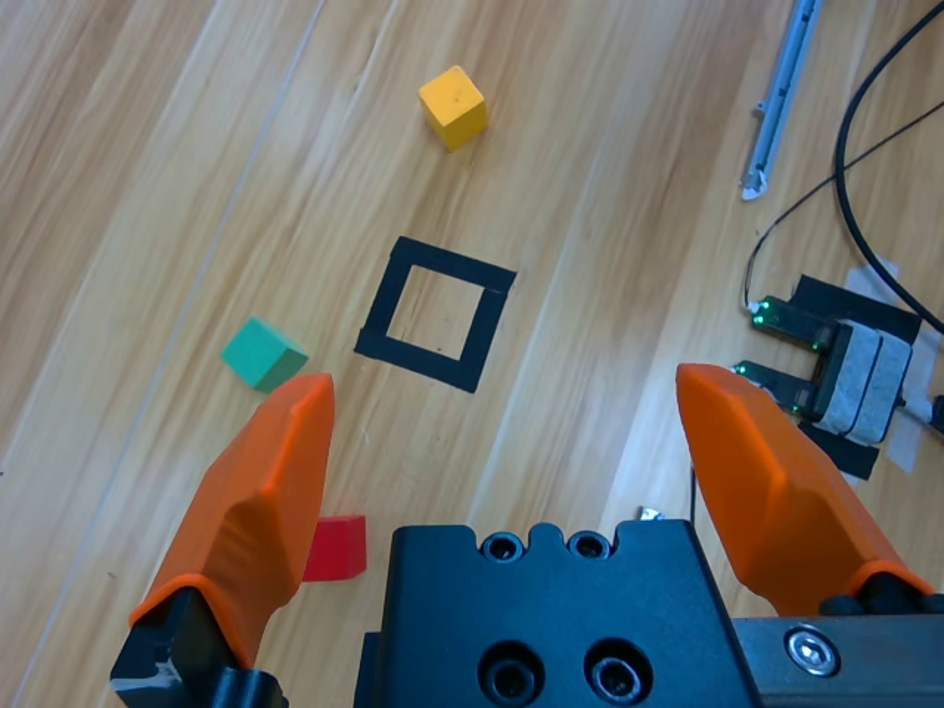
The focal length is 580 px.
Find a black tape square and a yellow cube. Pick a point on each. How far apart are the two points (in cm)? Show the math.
Black tape square: at (434, 313), depth ≈ 46.2 cm
Yellow cube: at (453, 106), depth ≈ 45.0 cm
Gap across the image ≈ 16.1 cm
Depth gap = 46.2 − 45.0 = 1.2 cm
Distance = √(gap across the image² + depth gap²) = √(16.1² + 1.2²) = 16.1 cm
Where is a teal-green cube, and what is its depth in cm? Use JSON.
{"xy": [263, 354], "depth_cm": 43.0}
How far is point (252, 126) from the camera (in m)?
0.51
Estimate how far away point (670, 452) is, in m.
0.42
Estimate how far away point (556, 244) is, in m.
0.46
